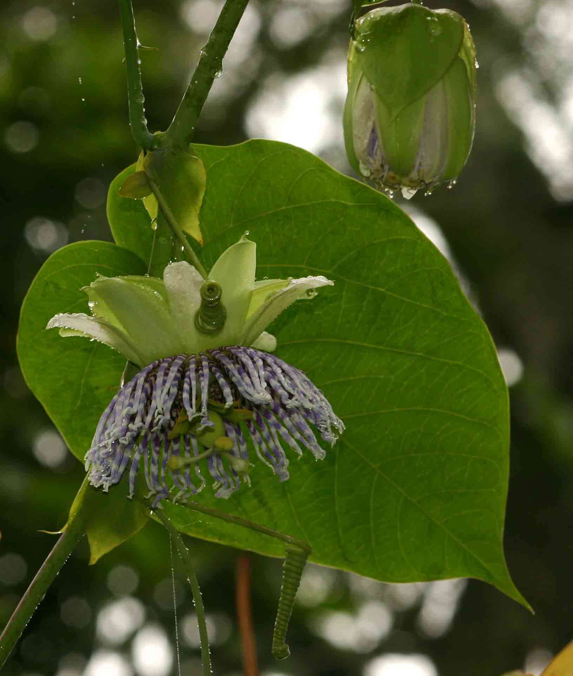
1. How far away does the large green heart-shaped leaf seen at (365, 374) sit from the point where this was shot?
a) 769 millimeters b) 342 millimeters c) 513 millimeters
c) 513 millimeters
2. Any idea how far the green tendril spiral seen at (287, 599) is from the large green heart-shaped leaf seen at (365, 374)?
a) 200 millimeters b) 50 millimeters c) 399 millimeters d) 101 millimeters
d) 101 millimeters
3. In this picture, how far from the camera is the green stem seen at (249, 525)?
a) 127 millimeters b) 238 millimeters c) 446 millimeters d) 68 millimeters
c) 446 millimeters
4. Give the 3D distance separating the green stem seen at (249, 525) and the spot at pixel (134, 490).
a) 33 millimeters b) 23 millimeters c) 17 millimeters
a) 33 millimeters
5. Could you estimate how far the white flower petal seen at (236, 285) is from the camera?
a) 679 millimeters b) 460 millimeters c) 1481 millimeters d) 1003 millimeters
b) 460 millimeters
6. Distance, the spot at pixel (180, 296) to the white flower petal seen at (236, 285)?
17 millimeters
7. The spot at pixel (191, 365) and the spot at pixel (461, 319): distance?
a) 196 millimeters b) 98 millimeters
b) 98 millimeters
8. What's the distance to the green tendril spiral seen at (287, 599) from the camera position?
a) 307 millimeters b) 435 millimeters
b) 435 millimeters
